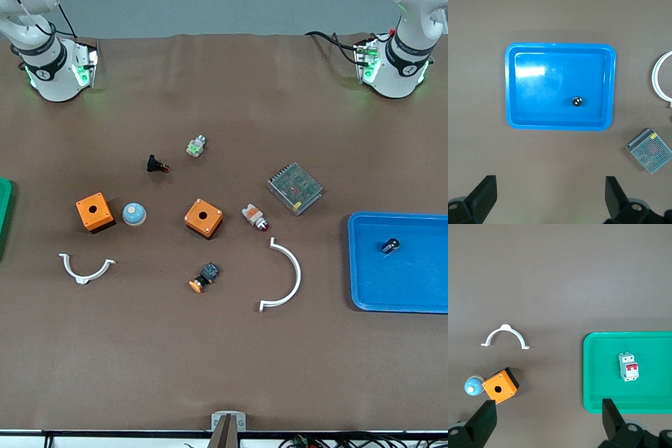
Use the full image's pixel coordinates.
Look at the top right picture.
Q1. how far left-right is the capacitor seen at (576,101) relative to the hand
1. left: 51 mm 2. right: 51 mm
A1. 2.

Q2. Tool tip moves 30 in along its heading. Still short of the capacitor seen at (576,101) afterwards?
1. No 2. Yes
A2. 1.

